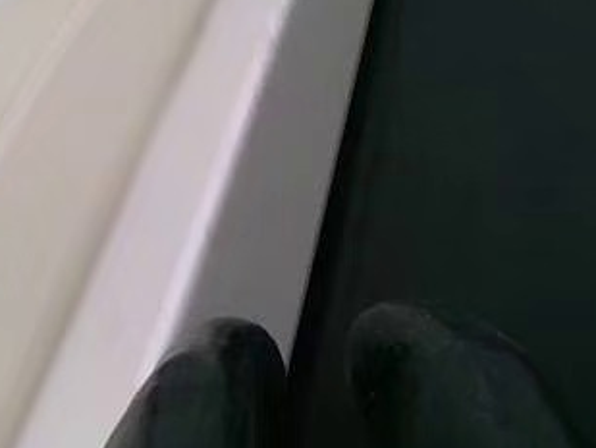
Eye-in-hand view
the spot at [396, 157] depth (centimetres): 18
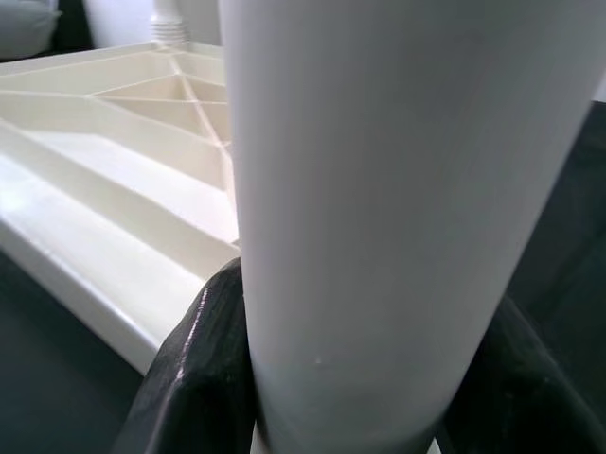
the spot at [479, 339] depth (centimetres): 6
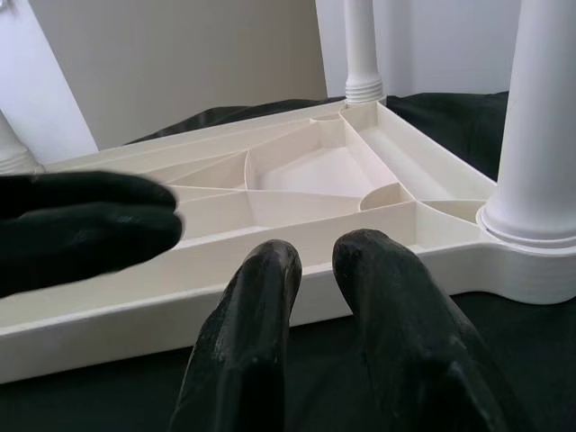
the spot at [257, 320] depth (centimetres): 6
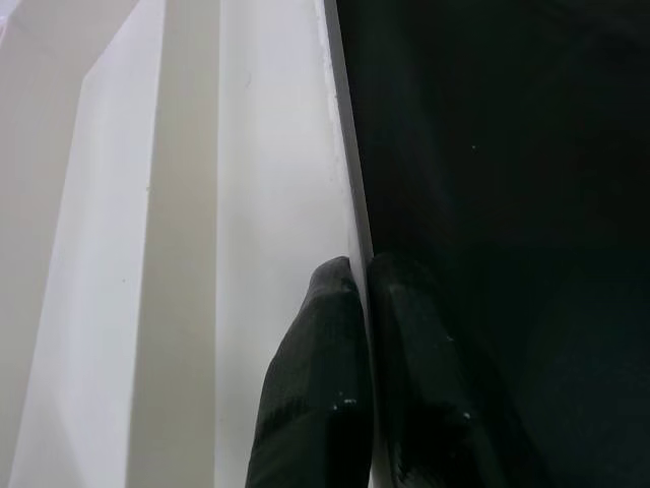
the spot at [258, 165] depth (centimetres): 15
